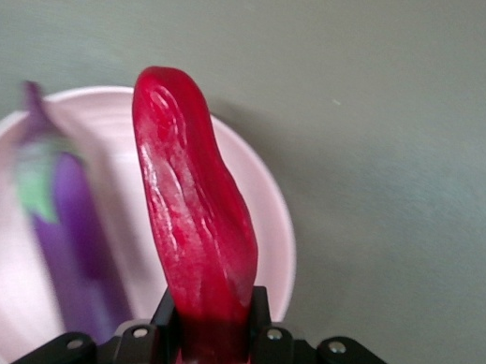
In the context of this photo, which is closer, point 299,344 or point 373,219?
point 299,344

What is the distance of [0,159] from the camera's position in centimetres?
20.3

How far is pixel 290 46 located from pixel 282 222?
104mm

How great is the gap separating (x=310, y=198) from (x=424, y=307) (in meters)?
0.110

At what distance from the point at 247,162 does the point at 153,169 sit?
8.9 centimetres

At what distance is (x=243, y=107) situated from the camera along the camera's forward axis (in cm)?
21.9

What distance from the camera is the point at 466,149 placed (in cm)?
22.8

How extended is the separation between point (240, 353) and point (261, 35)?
170mm

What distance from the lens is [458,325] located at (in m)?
0.247

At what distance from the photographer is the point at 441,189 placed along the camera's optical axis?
0.232 metres

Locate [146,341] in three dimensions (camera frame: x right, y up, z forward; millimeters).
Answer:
(-30, -49, 112)

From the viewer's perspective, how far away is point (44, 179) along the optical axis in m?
0.174

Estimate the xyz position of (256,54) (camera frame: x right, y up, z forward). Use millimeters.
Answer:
(8, 75, 215)

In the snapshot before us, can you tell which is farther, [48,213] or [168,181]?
[48,213]

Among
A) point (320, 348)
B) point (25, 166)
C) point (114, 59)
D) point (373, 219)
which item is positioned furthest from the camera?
point (373, 219)

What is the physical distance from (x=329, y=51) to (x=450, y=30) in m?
0.073

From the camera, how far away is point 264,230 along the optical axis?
0.215 meters

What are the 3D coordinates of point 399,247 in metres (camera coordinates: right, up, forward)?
(0.102, -0.043, 0.237)

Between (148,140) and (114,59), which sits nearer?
(148,140)

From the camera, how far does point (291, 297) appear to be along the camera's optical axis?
0.240 metres

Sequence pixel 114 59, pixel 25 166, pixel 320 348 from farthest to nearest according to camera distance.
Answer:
pixel 114 59, pixel 25 166, pixel 320 348

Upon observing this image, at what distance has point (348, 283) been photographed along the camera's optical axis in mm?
240

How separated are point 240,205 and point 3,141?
0.152 m
